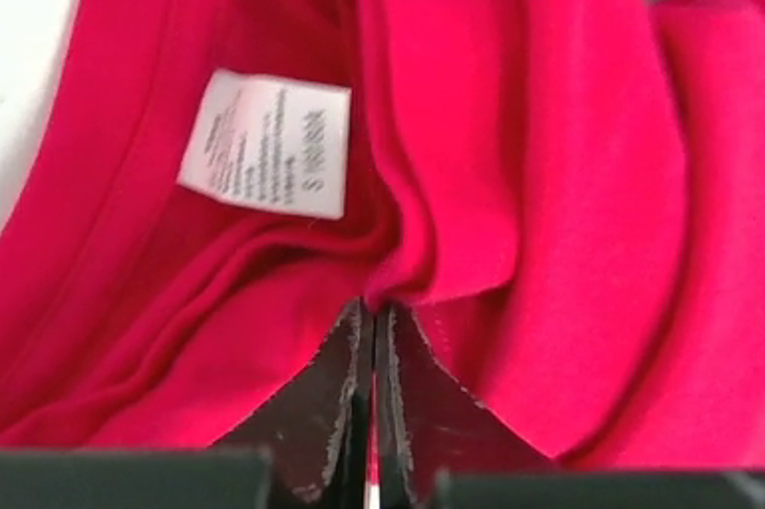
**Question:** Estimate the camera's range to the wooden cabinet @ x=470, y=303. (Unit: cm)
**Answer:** wooden cabinet not found

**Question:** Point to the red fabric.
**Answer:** x=420, y=261

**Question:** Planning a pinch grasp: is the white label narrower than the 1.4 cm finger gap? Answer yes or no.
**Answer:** no

